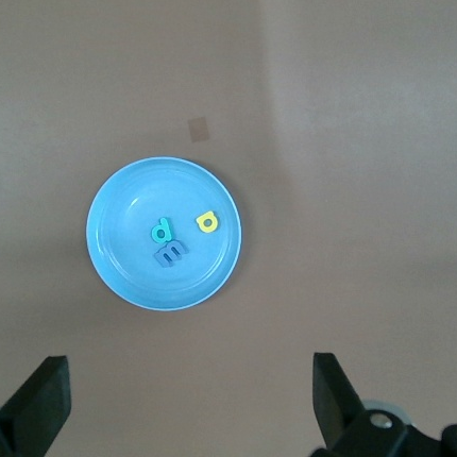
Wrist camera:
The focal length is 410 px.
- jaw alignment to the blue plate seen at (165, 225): 6 centimeters to the left, 0 centimeters up
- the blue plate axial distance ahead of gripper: 38 centimeters
